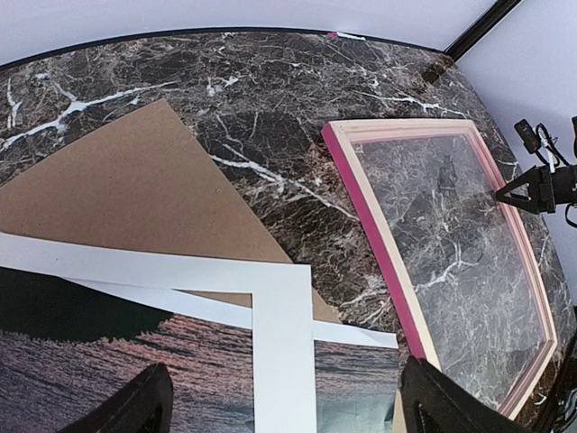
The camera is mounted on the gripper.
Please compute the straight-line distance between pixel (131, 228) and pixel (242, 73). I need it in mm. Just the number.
208

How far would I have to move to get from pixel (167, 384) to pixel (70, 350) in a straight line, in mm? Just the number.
135

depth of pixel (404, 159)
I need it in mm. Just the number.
363

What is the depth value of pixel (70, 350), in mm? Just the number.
167

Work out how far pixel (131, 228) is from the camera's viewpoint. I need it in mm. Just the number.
215

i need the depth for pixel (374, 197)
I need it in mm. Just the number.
290

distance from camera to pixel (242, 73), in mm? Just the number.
316

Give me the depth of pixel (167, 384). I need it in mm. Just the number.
91

